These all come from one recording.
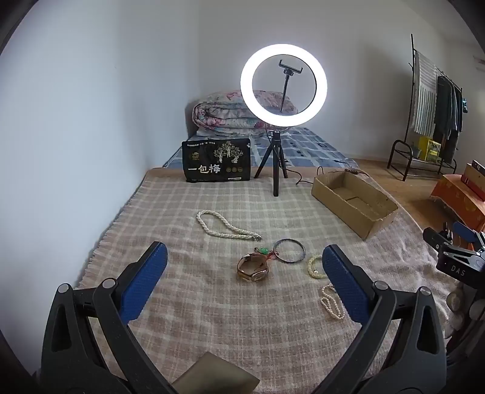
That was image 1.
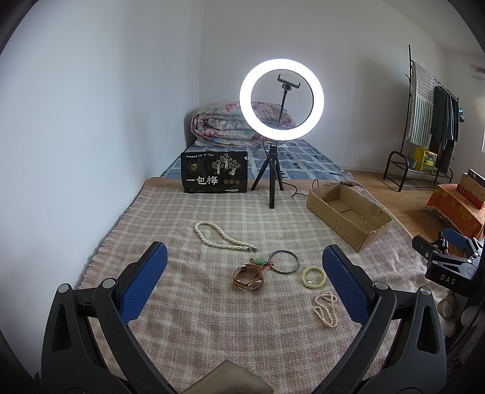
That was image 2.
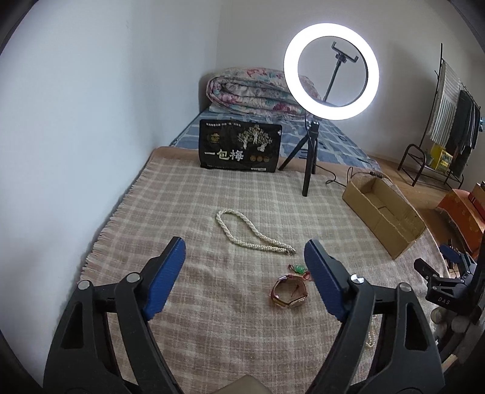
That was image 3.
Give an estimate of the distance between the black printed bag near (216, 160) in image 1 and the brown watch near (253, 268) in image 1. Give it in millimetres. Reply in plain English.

The straight-line distance between the black printed bag near (216, 160) in image 1 and the brown watch near (253, 268) in image 1 is 395 millimetres.

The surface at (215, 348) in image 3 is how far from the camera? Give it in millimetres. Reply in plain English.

The distance between the lens and the surface at (215, 348) in image 3 is 192 millimetres.

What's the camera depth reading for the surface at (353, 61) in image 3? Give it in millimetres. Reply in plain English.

The camera depth at the surface at (353, 61) in image 3 is 301 millimetres.

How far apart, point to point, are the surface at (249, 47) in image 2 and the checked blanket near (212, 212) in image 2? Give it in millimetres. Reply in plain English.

distance from the surface at (249, 47) in image 2 to the checked blanket near (212, 212) in image 2 is roughly 1614 millimetres

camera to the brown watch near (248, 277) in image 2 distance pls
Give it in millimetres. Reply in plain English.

The brown watch near (248, 277) in image 2 has a depth from the camera of 354 millimetres.

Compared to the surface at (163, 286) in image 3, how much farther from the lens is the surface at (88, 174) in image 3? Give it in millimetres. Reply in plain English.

The distance from the camera to the surface at (88, 174) in image 3 exceeds that to the surface at (163, 286) in image 3 by 202 millimetres.

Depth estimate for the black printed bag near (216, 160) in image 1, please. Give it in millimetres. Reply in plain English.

From where the picture was taken, the black printed bag near (216, 160) in image 1 is about 627 millimetres away.

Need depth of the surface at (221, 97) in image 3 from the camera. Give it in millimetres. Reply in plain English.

The photo places the surface at (221, 97) in image 3 at a depth of 1046 millimetres.

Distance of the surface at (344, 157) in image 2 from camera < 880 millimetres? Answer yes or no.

No.

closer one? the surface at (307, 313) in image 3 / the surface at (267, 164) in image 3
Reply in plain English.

Measured from the camera, the closer of the surface at (307, 313) in image 3 and the surface at (267, 164) in image 3 is the surface at (307, 313) in image 3.

